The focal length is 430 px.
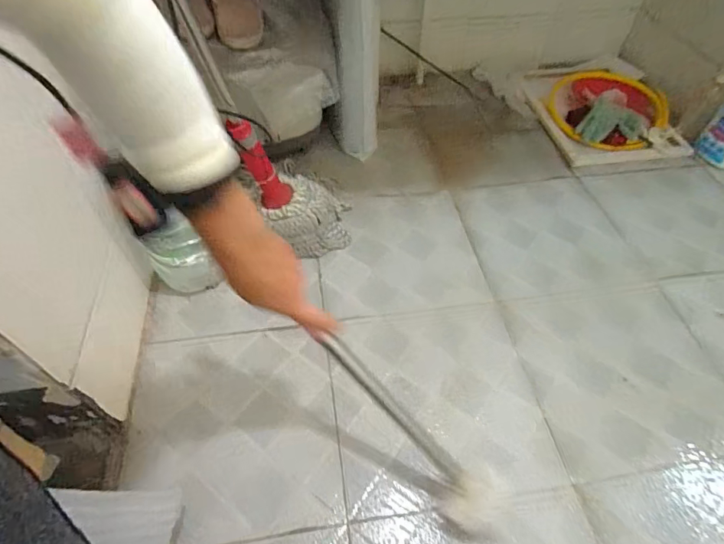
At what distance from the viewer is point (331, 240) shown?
821 mm

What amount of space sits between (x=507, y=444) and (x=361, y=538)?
231 millimetres

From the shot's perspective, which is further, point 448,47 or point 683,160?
point 448,47

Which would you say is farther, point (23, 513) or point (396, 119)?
point (396, 119)

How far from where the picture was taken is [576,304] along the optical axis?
735 millimetres

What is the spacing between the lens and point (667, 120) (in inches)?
39.37

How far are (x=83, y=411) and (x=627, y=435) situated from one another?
2.396 ft

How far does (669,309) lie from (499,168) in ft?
1.428

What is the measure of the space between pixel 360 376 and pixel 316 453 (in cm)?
18.5

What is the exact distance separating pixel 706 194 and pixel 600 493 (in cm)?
70.0

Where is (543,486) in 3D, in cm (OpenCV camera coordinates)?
(23.6, 28.0, 56.4)

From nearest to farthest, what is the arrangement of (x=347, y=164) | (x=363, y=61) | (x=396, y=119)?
(x=363, y=61) < (x=347, y=164) < (x=396, y=119)

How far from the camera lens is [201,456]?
59.2cm

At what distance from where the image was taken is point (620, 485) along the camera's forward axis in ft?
1.857

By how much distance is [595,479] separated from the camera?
1.875ft

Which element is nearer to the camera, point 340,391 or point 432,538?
point 432,538

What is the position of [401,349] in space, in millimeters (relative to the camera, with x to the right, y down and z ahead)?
(63, 124, 697)

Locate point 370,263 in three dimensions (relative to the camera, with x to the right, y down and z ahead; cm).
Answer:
(1.5, -1.5, 80.1)

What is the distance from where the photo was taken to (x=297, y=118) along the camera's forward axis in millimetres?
827

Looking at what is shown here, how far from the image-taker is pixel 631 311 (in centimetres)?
72.4

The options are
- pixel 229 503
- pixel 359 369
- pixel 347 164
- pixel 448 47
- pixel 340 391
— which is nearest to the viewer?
pixel 359 369

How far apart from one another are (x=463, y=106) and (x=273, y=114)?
1.792 feet

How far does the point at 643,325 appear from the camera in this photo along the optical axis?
0.708 m
